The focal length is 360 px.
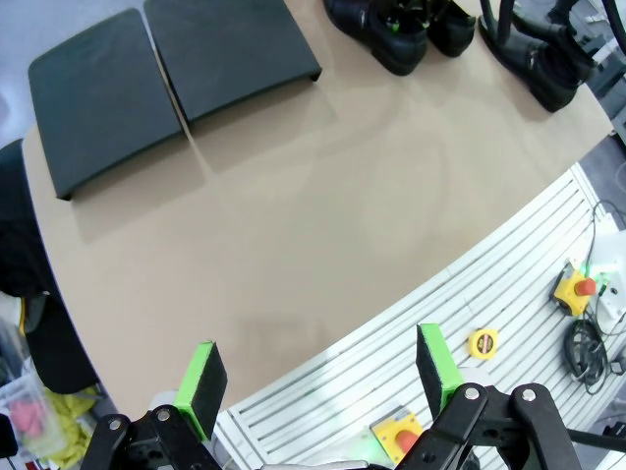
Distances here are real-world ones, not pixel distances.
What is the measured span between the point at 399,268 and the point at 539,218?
452 mm

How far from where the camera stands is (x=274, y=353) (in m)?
0.467

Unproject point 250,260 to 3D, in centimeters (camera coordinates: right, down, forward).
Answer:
(-8.8, 3.5, 49.2)

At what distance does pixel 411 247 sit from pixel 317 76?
306 mm

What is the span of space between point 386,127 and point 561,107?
41.8 centimetres

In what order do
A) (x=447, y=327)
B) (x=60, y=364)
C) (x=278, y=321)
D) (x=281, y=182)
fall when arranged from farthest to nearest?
(x=60, y=364)
(x=447, y=327)
(x=281, y=182)
(x=278, y=321)

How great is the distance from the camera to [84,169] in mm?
426

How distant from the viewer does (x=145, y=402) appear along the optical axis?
430 millimetres

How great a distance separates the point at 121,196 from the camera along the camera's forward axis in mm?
490

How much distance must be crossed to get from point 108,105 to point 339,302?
0.439 meters

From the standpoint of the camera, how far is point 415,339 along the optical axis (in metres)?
0.629

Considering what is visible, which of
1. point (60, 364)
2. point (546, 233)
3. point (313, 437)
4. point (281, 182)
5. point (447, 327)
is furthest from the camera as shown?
point (60, 364)

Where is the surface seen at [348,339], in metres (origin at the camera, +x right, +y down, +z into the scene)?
(0.063, 0.187, 0.618)

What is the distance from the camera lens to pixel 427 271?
514 millimetres

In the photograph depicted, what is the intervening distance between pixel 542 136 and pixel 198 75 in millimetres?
649

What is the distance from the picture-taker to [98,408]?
3.849 feet

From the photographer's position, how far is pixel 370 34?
0.547m

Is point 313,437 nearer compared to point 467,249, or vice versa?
point 467,249

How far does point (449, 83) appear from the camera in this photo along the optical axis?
601mm

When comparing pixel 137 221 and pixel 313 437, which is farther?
pixel 313 437

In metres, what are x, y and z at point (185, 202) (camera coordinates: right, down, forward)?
(-0.187, -0.049, 0.499)

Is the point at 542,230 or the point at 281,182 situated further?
the point at 542,230

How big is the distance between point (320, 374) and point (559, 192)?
2.321 feet
